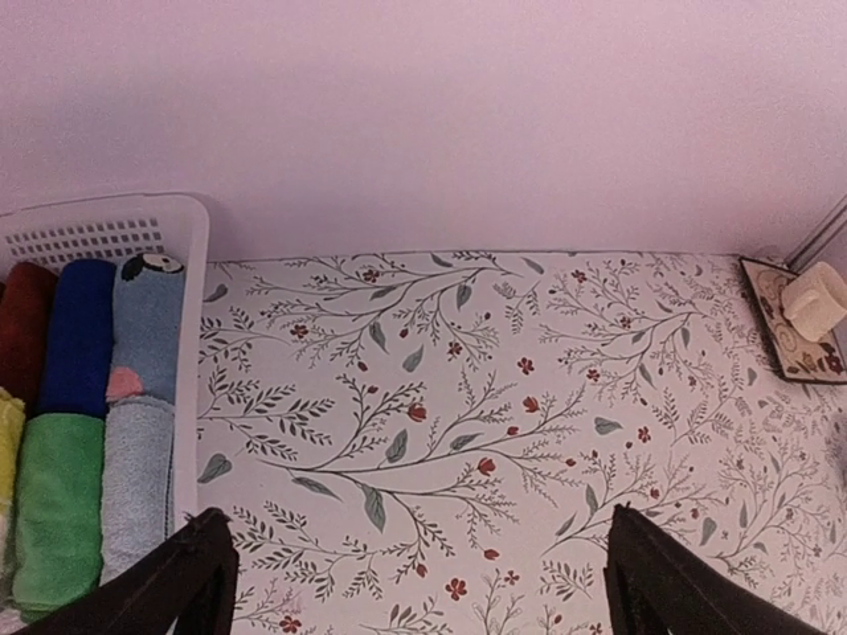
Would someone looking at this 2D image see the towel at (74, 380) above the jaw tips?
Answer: yes
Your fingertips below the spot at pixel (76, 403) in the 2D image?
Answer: yes
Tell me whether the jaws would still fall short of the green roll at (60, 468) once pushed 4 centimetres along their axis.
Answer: yes
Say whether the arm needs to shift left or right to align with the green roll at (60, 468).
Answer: left
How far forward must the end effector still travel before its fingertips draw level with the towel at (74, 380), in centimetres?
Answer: 15.9
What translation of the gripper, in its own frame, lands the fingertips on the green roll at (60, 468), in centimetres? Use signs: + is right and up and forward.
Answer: (-24.4, -10.7, 9.5)
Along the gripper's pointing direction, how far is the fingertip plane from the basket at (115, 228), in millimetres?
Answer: 253
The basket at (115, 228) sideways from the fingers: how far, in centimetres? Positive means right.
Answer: -25.7
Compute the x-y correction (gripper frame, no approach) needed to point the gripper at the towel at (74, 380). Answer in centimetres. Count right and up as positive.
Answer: (-26.3, -7.7)
